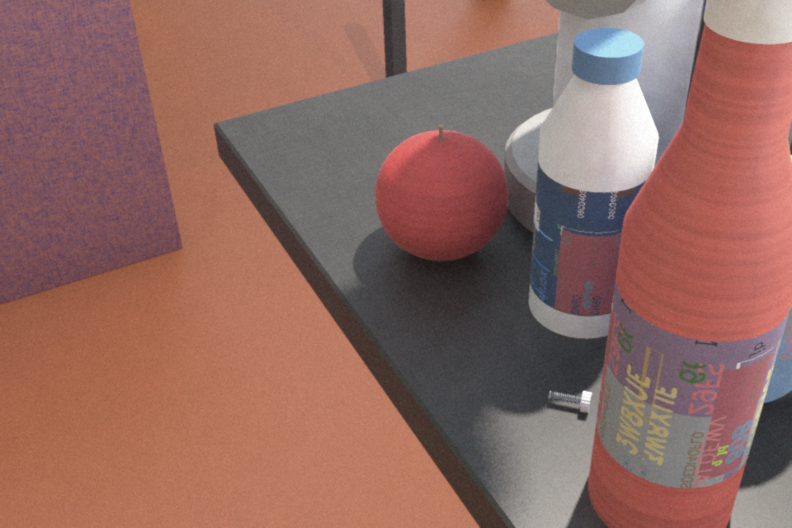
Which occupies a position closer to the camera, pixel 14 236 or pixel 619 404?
pixel 619 404

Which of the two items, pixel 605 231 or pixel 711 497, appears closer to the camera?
pixel 711 497

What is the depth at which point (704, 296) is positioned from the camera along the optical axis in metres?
0.308

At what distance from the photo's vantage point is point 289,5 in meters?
2.872

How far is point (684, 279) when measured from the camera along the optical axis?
1.008 ft

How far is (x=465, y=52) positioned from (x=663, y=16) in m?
2.148

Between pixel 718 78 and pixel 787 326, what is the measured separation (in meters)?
0.172

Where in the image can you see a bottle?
[589,182]

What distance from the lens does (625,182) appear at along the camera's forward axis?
434 millimetres

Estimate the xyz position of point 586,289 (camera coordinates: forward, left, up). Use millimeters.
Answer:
(470, -94, -13)

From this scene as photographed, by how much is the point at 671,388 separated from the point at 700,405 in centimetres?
1.2

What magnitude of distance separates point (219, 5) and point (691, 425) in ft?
9.038

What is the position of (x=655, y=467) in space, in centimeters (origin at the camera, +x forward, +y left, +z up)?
(36.1, -9.8, -7.6)

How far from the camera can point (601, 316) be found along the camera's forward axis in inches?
18.95

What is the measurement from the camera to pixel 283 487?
1440 millimetres

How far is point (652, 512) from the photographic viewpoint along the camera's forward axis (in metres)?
0.377

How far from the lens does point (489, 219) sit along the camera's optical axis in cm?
51.2

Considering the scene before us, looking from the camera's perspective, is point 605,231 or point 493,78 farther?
point 493,78
